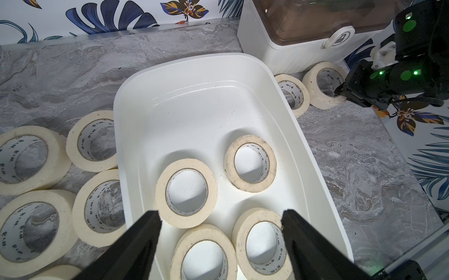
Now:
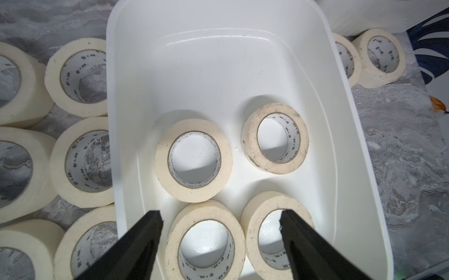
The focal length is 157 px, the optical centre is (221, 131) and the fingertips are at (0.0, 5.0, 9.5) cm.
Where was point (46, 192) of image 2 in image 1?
[70, 239]
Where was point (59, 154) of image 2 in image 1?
[79, 205]
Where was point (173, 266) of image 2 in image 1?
out of view
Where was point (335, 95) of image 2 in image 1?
[287, 124]
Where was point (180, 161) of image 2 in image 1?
[175, 194]
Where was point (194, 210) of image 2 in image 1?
[190, 234]
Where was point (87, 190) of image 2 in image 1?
[102, 231]
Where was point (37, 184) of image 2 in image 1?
[63, 233]
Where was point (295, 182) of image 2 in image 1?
[272, 197]
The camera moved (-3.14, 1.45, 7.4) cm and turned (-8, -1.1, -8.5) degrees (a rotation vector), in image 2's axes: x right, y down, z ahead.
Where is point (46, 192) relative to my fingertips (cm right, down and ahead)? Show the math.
Same point in image 1: (70, 239)
Lens distortion: small
Without the rotation = (70, 239) rotated by (8, 1.1, 8.5) degrees = (74, 187)
Disparity in x = 74 - 46 = 28 px
Pixels from centre = 74 - 221 = -147 px
Depth = (focal length · move right - pixels from centre · move ahead) / disparity = (157 · (-3.14) - (-147) · 7.4) / 28 = (-492.98 - (-1087.8)) / 28 = 594.82 / 28 = 21.2 cm
Right of the camera ≈ -23.5 cm
Down from the camera ≈ 7.8 cm
From the fingertips = (right, down, depth) - fingertips = (-23.5, 7.8, 21.2) - (0.0, 5.0, 9.5) = (-23.5, 2.8, 11.7) cm
Would closing now pinch that exact spot? no
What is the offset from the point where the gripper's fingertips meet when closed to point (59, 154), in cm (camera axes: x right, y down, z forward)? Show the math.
Same point in image 1: (79, 205)
Lens distortion: small
Without the rotation = (79, 205) rotated by (8, 1.1, 8.5) degrees = (83, 159)
Disparity in x = 83 - 59 = 24 px
Pixels from centre = 83 - 221 = -138 px
Depth = (focal length · move right - pixels from centre · move ahead) / disparity = (157 · (-3.14) - (-138) · 7.4) / 24 = (-492.98 - (-1021.2)) / 24 = 528.22 / 24 = 22.0 cm
Right of the camera ≈ -22.6 cm
Down from the camera ≈ 3.1 cm
From the fingertips = (right, down, depth) - fingertips = (-22.6, 3.1, 22.0) - (0.0, 5.0, 9.5) = (-22.6, -1.9, 12.5) cm
Would closing now pinch that exact spot? no
